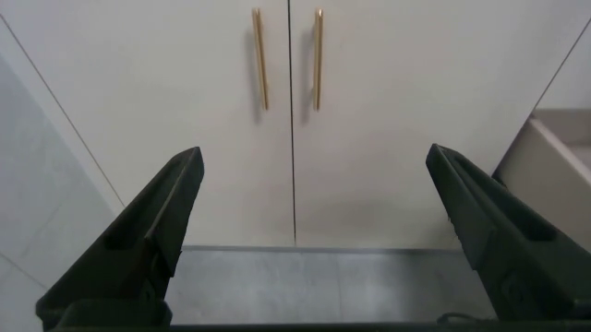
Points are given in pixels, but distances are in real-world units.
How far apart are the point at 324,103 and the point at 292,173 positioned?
0.572ft

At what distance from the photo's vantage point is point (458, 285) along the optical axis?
0.835 metres

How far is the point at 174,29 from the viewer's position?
420 millimetres

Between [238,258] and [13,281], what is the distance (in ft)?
1.696

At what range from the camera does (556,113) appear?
0.513m

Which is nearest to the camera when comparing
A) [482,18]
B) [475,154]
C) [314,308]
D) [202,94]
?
[482,18]

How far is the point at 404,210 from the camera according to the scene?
697 millimetres

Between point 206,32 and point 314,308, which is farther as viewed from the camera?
point 314,308

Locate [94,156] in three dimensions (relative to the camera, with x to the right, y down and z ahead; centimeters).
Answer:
(-40.2, -2.7, 59.1)

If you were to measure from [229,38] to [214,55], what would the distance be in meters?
0.036

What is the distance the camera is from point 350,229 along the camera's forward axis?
749 mm

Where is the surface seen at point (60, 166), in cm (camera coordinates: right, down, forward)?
(-44.9, -0.7, 56.2)

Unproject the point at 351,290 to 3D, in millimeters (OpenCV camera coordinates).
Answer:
(152, 333, 828)

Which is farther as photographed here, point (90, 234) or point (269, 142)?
point (90, 234)

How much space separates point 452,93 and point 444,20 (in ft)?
0.404

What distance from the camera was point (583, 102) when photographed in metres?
0.497

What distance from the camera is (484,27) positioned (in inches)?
16.26

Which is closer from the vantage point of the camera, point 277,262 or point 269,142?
point 269,142

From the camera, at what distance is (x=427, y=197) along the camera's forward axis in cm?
66.5

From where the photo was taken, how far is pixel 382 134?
544 mm

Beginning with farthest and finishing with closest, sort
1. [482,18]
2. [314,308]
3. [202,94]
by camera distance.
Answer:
[314,308]
[202,94]
[482,18]

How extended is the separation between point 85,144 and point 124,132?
0.308 feet

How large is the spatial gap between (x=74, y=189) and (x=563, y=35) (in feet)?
2.881
